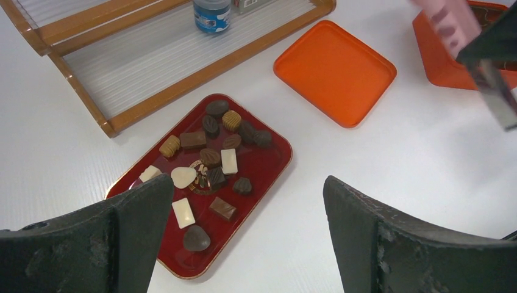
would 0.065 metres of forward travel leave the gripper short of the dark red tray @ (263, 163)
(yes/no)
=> yes
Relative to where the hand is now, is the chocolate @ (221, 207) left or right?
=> Hmm, left.
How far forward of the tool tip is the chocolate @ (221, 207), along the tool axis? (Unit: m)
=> I'd say 0.082 metres.
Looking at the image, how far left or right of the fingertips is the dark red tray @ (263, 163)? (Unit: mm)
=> About 13 millimetres right.
